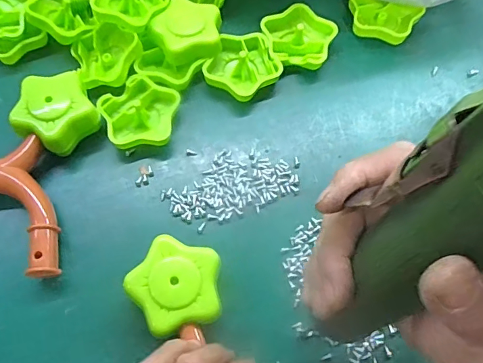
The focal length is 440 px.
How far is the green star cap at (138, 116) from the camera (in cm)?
37.9
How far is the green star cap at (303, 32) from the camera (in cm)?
41.9
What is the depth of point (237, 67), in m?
0.390
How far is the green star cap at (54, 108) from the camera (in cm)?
36.2
